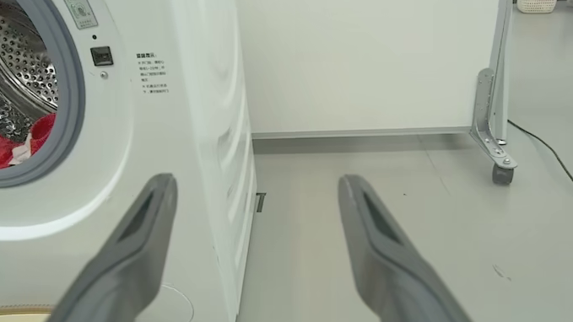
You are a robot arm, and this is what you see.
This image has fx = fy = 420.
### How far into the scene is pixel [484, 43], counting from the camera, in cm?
Pixel [484, 43] sits about 93.4 cm away.

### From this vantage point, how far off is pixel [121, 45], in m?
0.390 m from the camera.

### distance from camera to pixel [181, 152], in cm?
Depth: 43.9 cm.

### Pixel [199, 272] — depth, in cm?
About 52.9 cm from the camera.

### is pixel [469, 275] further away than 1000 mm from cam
No

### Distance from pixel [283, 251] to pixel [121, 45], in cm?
Close to 50.8 cm.

